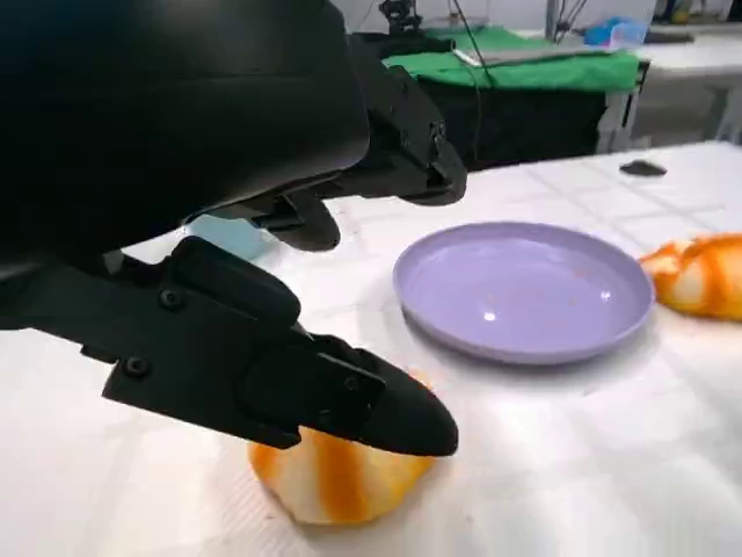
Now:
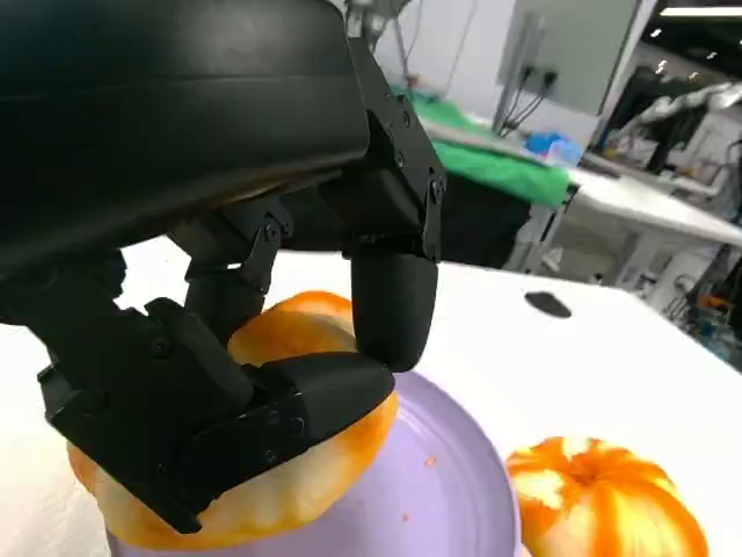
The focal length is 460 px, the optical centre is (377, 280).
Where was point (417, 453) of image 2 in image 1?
[568, 273]
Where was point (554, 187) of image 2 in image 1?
[624, 71]
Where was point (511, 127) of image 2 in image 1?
[565, 28]
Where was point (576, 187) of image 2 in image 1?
[647, 63]
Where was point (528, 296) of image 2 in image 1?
[622, 168]
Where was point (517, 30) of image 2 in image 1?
out of view
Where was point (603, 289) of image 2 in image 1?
[695, 146]
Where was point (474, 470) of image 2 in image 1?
[611, 270]
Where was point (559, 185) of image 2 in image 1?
[629, 67]
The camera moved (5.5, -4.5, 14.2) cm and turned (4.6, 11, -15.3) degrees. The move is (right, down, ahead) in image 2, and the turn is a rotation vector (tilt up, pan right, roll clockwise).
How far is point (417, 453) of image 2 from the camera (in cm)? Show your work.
Same point in image 1: (568, 273)
Lens distortion: small
Corrected for the turn = (568, 273) rotated by (-4.6, -11, 15.3) degrees = (463, 346)
Parallax in y = 346 - 453 = -107 px
Pixels from centre = 346 - 280 = 66 px
Depth = (focal length × move down - pixels from centre × move ahead) / parallax = (460 × (-4.5) - 66 × 14.2) / (-107) = (-2070 - 937.2) / (-107) = -3007.2 / (-107) = 28.1 cm
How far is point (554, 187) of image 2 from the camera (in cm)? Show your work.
Same point in image 1: (624, 71)
Lens distortion: small
Corrected for the turn = (624, 71) rotated by (-4.6, -11, 15.3) degrees = (551, 182)
Parallax in y = 182 - 187 = -5 px, too small to triangulate
Depth by eye ≈ 88.1 cm
